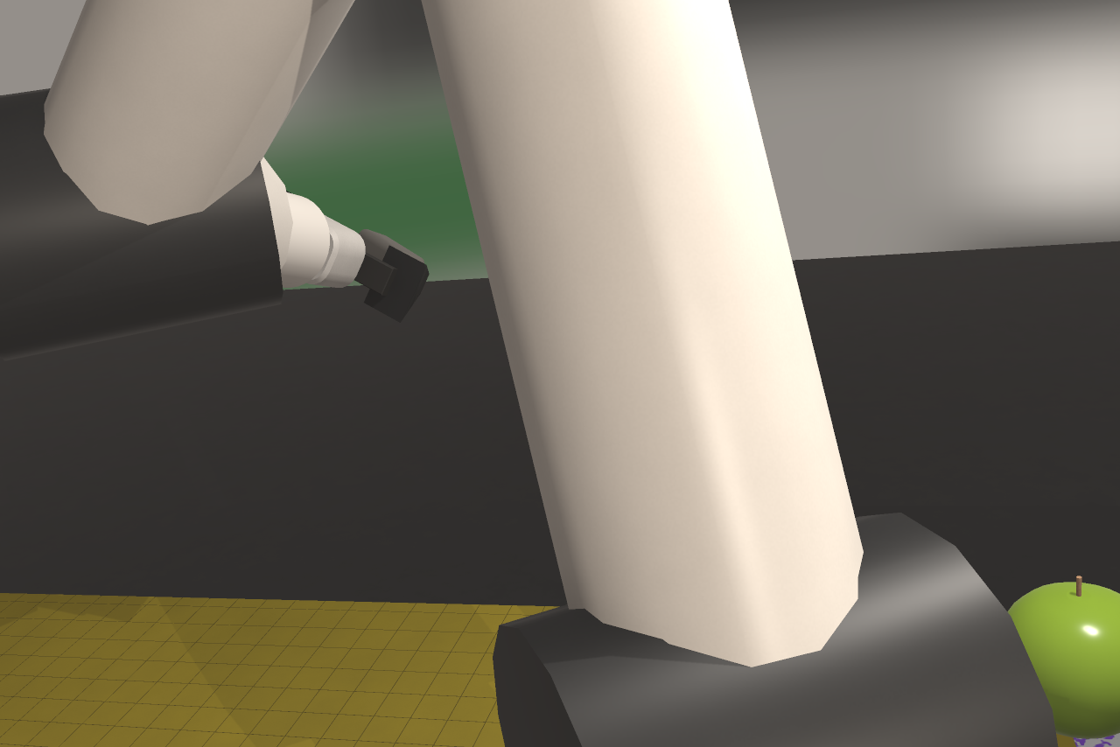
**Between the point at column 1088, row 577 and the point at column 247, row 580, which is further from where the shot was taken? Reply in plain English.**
The point at column 247, row 580 is more distant.

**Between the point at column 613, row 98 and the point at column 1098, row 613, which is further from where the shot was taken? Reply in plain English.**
The point at column 1098, row 613 is more distant.

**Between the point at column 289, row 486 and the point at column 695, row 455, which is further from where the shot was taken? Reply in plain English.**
The point at column 289, row 486 is more distant.

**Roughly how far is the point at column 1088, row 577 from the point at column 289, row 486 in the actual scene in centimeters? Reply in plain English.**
My estimate is 208.8 centimeters.

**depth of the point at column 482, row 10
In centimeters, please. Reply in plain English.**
It's roughly 29.2 centimeters from the lens.

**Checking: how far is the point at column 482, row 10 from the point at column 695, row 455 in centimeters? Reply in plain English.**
That's roughly 12.1 centimeters.

